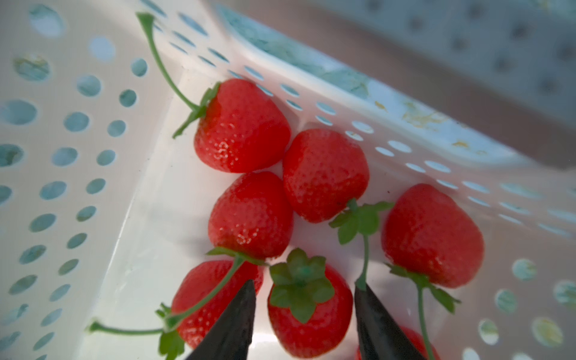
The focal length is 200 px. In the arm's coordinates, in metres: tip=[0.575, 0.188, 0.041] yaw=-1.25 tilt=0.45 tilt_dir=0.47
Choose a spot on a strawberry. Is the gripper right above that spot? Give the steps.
Strawberry: at (312, 324)
Spot straight below the gripper: (300, 290)
Offset right in the picture ≈ 0.006 m
Offset up in the picture ≈ -0.005 m
Picture right, in the arm's axes = (cos(yaw), sin(yaw)) = (cos(-1.25), sin(-1.25)) = (0.315, -0.949)
Picture up, in the arm's axes = (-sin(yaw), cos(yaw)) = (0.949, 0.315)
Move = offset right · picture right + offset up · picture up = 0.006 · (0.315, -0.949) + (-0.005) · (0.949, 0.315) = (-0.003, -0.007) m
New position = tip + move = (0.575, 0.188) + (-0.003, -0.007) = (0.572, 0.181) m
Distance to move = √((-0.003)² + (-0.007)²) = 0.008 m
Lined up (within 0.02 m)? 0.008 < 0.02, so yes
